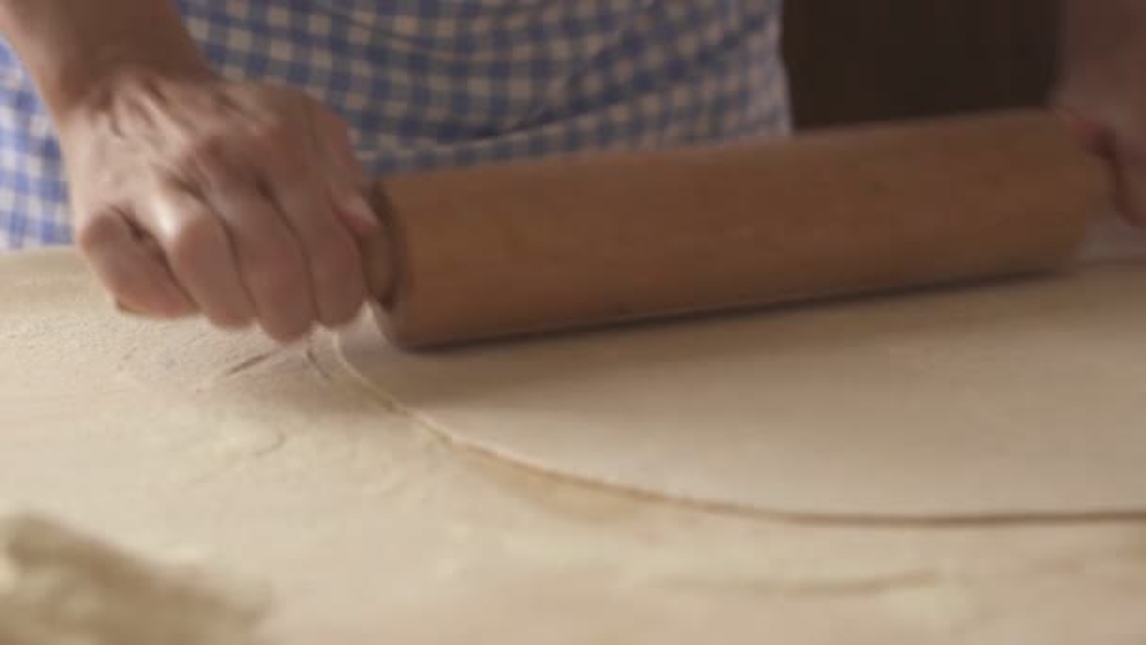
What is the distance between the camera and the wooden rolling pin?
a. 472 mm b. 758 mm c. 184 mm d. 294 mm

b

